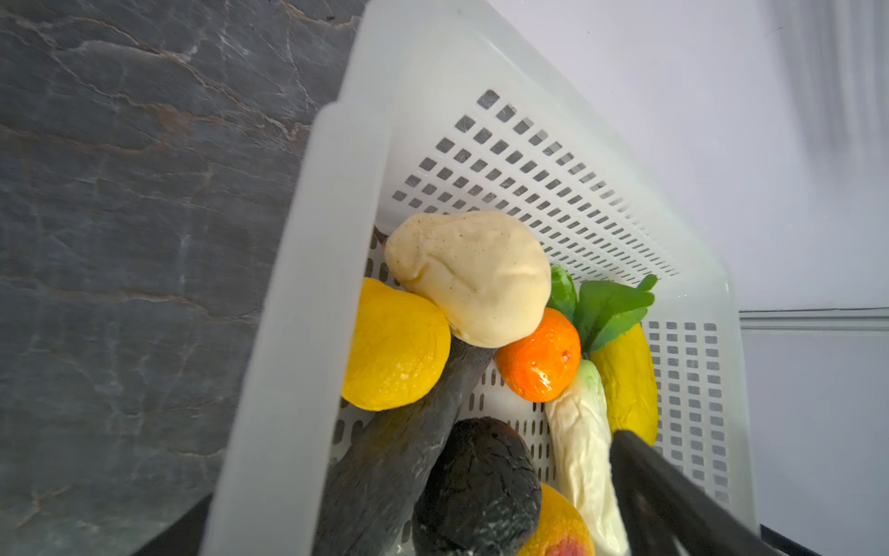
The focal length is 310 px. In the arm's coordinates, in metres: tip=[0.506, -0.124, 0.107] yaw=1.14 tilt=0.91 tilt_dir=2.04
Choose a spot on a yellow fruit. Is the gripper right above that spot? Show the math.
Yellow fruit: pixel (622, 360)
Going straight down, the gripper lands at: (339, 408)
Error right in the image ≈ 0.172 m
Error up in the image ≈ 0.019 m
Image right, in the arm's axes = (cos(yaw), sin(yaw)) = (cos(1.14), sin(1.14)) = (0.418, 0.909)
Image up, in the arm's axes = (-sin(yaw), cos(yaw)) = (-0.909, 0.418)
Move = error right × image right + error up × image up = 0.172 × (0.418, 0.909) + 0.019 × (-0.909, 0.418) = (0.055, 0.164) m
Goal = tip + move = (0.506, -0.124) + (0.055, 0.164) = (0.561, 0.040) m
Length of the move = √(0.055² + 0.164²) = 0.173 m
Lined up (within 0.02 m)? 0.173 ≥ 0.02, so no
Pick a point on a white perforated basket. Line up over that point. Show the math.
White perforated basket: pixel (455, 126)
Going straight down, the gripper lands at: (339, 408)
Error right in the image ≈ 0.010 m
Error up in the image ≈ 0.112 m
Image right, in the arm's axes = (cos(yaw), sin(yaw)) = (cos(1.14), sin(1.14)) = (0.418, 0.909)
Image up, in the arm's axes = (-sin(yaw), cos(yaw)) = (-0.909, 0.418)
Move = error right × image right + error up × image up = 0.010 × (0.418, 0.909) + 0.112 × (-0.909, 0.418) = (-0.098, 0.056) m
Goal = tip + move = (0.506, -0.124) + (-0.098, 0.056) = (0.408, -0.068) m
Length of the move = √((-0.098)² + 0.056²) = 0.113 m
Lined up already (within 0.02 m)? 0.113 ≥ 0.02, so no
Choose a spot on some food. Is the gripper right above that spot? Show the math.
Food: pixel (470, 259)
Going straight down, the gripper lands at: (339, 408)
Error right in the image ≈ 0.023 m
Error up in the image ≈ 0.062 m
Image right, in the arm's axes = (cos(yaw), sin(yaw)) = (cos(1.14), sin(1.14)) = (0.418, 0.909)
Image up, in the arm's axes = (-sin(yaw), cos(yaw)) = (-0.909, 0.418)
Move = error right × image right + error up × image up = 0.023 × (0.418, 0.909) + 0.062 × (-0.909, 0.418) = (-0.047, 0.047) m
Goal = tip + move = (0.506, -0.124) + (-0.047, 0.047) = (0.459, -0.077) m
Length of the move = √((-0.047)² + 0.047²) = 0.066 m
Lined up (within 0.02 m)? 0.066 ≥ 0.02, so no
